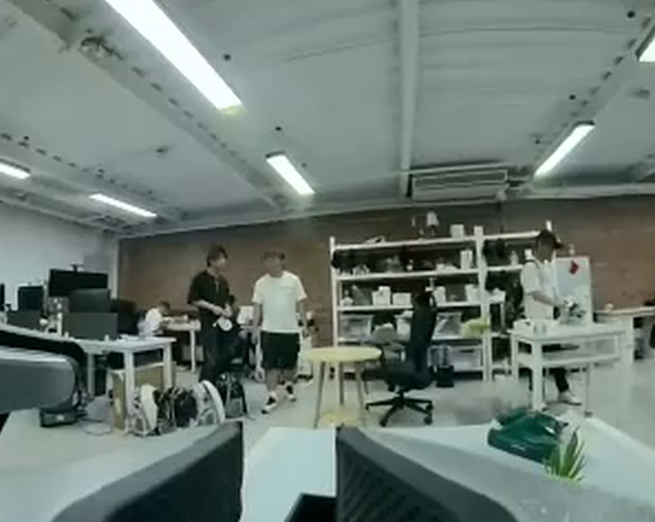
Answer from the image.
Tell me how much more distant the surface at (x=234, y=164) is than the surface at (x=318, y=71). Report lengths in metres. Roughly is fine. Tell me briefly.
Around 1.3 m, I think.
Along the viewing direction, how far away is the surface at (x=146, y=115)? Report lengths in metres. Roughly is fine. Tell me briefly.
Estimated at 2.7 m.
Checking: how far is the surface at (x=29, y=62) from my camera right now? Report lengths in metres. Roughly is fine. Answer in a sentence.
That's 1.7 m.
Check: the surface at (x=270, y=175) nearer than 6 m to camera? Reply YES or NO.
YES
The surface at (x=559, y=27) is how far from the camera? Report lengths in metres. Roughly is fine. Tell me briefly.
Roughly 1.9 m.
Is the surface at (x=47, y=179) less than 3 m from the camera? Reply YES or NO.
NO
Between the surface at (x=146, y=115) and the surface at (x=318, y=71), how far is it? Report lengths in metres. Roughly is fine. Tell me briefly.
1.6 m or so.
